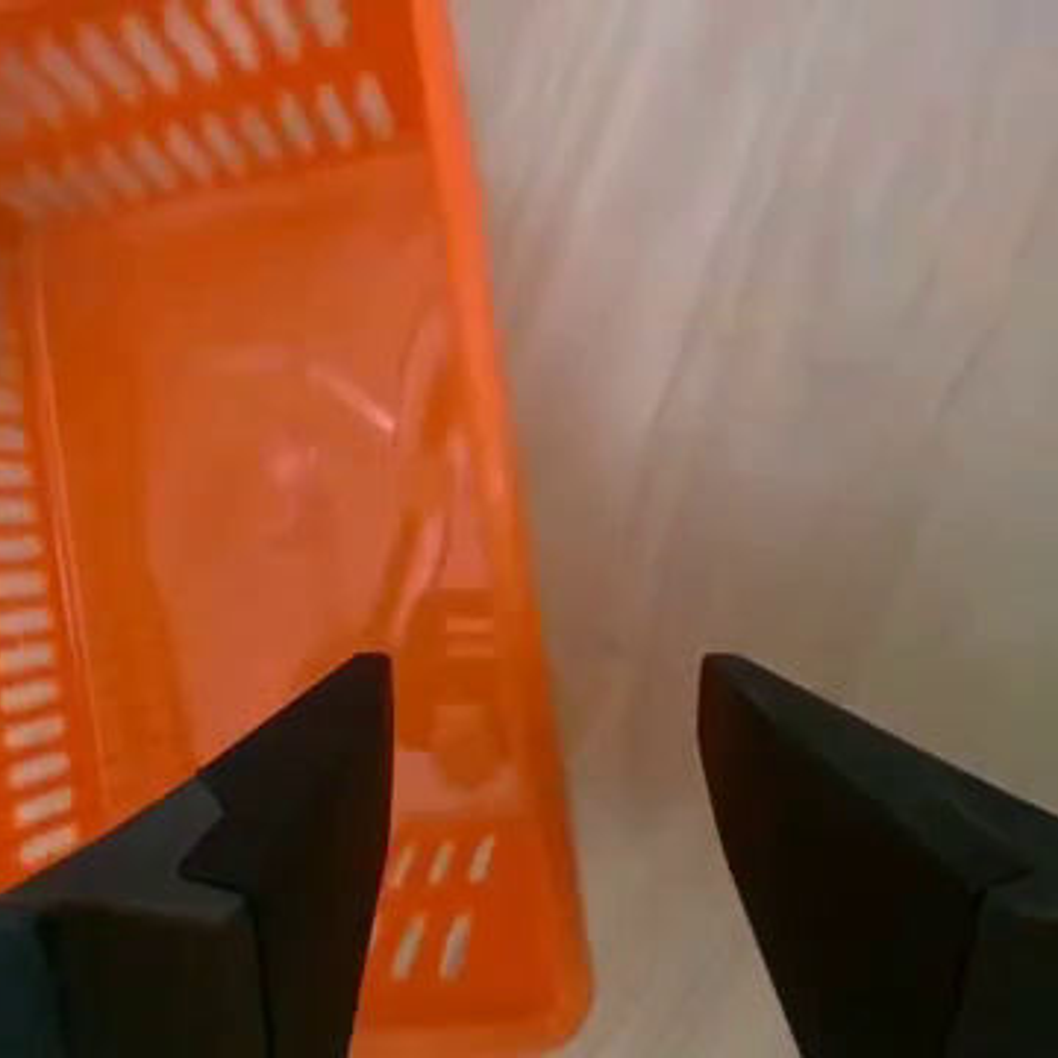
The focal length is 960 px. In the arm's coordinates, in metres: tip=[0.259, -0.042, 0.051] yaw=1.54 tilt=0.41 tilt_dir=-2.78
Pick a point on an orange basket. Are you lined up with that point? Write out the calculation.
Orange basket: at (116, 357)
Spot straight below the gripper: (544, 700)
Error right in the image ≈ -0.089 m
Error up in the image ≈ 0.056 m
Image right, in the arm's axes = (cos(yaw), sin(yaw)) = (cos(1.54), sin(1.54)) = (0.031, 1.000)
Image up, in the arm's axes = (-sin(yaw), cos(yaw)) = (-1.000, 0.031)
Move = error right × image right + error up × image up = -0.089 × (0.031, 1.000) + 0.056 × (-1.000, 0.031) = (-0.059, -0.087) m
New position = tip + move = (0.259, -0.042) + (-0.059, -0.087) = (0.200, -0.129) m
Length of the move = √((-0.059)² + (-0.087)²) = 0.105 m
Lined up (within 0.02 m)? 0.105 ≥ 0.02, so no
